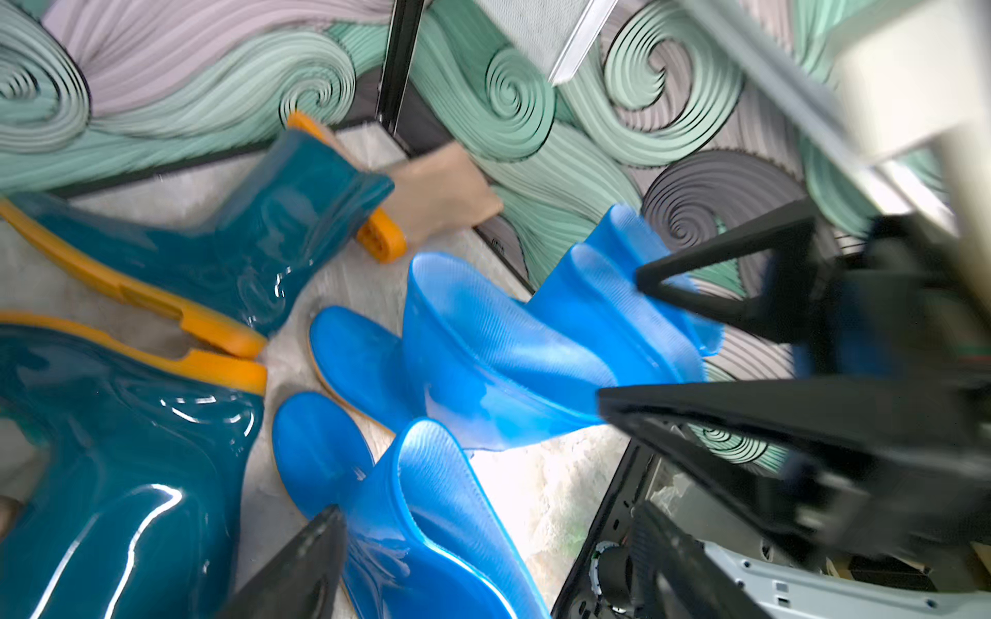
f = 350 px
Q1. To correct an aim that landed on the back teal boot at pixel (118, 544) when the blue boot at pixel (445, 568) was the target, which way in the image should it move, left or right? Answer in JSON.
A1. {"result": "right"}

Q2. Rebuilding this photo as paper cutout layers, should the blue boot at pixel (445, 568) be placed in front of the back teal boot at pixel (118, 544)? Answer in JSON.
A2. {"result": "yes"}

Q3. If the arm was aimed at the back teal boot at pixel (118, 544) but stopped at the blue boot at pixel (445, 568), on which side of its target did it miss, left or right? Answer in JSON.
A3. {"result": "right"}

Q4. If you ran a tape measure from the lens to each object, which of the back teal boot at pixel (118, 544) or the blue boot at pixel (445, 568) would give the larger reading? Answer in JSON.
A4. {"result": "the back teal boot"}

